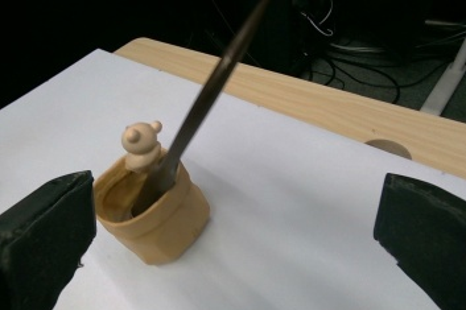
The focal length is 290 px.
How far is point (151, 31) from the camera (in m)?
1.285
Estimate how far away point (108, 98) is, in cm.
45.4
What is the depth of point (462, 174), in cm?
26.8
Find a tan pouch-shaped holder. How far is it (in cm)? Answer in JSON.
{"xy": [157, 234], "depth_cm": 21.4}
